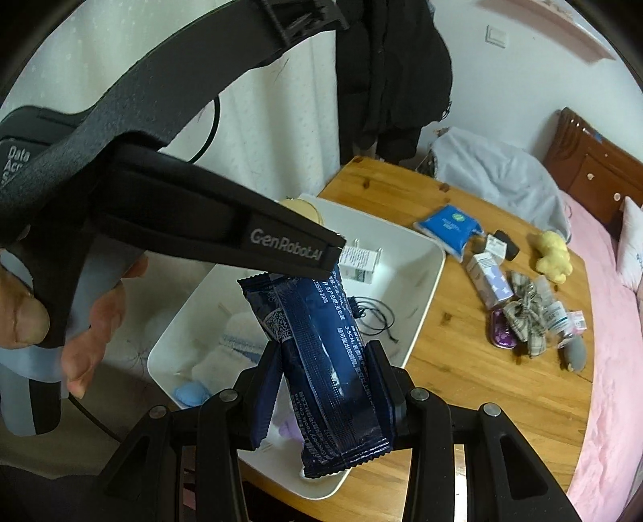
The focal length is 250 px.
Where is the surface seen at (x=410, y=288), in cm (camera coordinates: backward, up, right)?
(-33.0, -0.8, 11.7)

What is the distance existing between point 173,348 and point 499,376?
42.3 cm

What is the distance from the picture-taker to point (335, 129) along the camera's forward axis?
492mm

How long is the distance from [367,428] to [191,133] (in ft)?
1.137

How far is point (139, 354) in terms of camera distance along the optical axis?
27.7 centimetres

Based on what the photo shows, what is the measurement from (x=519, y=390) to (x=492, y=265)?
0.195 metres

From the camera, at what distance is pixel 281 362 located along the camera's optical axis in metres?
0.110

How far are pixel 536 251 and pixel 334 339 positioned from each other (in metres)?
0.511

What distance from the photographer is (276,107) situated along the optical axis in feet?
1.057

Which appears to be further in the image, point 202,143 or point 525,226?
point 525,226

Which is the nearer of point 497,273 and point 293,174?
point 497,273

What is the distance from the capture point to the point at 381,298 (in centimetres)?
33.0

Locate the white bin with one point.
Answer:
(422, 289)

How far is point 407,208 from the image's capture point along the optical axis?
43.0 cm

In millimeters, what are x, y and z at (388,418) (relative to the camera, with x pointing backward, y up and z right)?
(-71, -45, 21)

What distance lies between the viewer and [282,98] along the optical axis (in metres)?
0.319

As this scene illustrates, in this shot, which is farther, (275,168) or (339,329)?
(275,168)

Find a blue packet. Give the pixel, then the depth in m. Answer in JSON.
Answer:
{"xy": [321, 373], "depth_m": 0.102}

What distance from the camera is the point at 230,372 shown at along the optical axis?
0.232m
